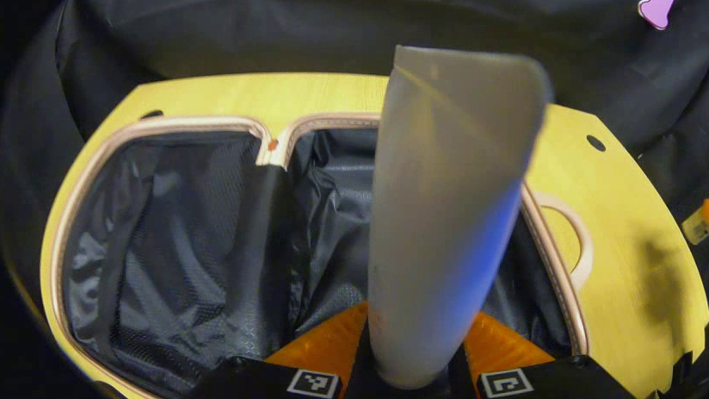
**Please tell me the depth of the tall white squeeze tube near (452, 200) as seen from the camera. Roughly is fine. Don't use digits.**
Six centimetres.

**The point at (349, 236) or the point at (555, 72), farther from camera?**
The point at (555, 72).

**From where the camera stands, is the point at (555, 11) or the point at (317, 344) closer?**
The point at (317, 344).

